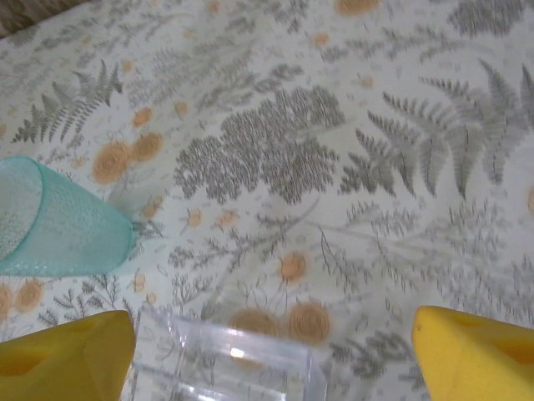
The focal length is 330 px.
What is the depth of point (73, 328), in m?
0.079
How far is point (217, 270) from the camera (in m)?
0.251
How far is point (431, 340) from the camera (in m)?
0.083
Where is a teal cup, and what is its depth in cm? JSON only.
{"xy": [60, 231], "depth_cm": 20.5}
